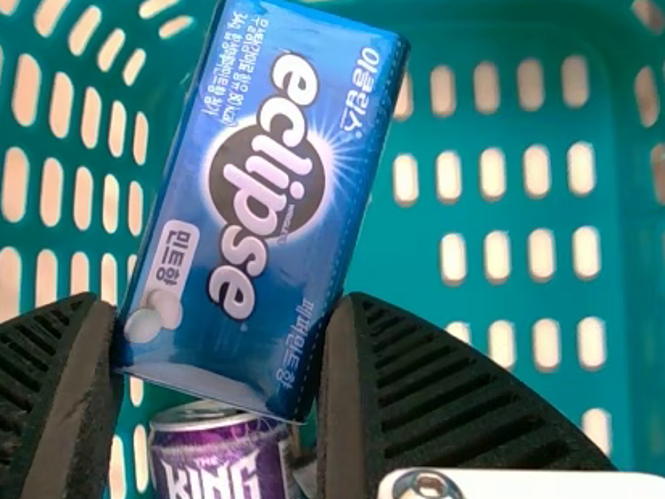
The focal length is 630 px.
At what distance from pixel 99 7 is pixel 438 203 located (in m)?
0.157

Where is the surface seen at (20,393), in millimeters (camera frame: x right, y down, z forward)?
(-46, 21, 88)

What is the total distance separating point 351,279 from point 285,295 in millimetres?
162

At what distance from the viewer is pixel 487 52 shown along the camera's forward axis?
0.279m

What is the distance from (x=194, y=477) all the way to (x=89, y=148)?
0.124 meters

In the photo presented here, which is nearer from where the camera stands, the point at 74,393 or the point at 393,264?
the point at 74,393

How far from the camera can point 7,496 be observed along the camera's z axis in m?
0.070

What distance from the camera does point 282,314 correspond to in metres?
0.117

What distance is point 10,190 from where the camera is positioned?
0.176 metres

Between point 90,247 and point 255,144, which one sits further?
point 90,247

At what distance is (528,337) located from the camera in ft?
0.897

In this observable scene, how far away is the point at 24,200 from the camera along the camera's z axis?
0.183 metres

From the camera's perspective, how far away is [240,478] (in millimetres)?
220

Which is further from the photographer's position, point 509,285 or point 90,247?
point 509,285

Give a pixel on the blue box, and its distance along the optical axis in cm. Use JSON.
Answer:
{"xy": [269, 192], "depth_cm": 11.7}

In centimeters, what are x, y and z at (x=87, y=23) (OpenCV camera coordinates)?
(-8.6, -8.0, 21.3)

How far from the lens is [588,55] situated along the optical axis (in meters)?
0.275

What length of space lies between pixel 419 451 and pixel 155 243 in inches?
2.38
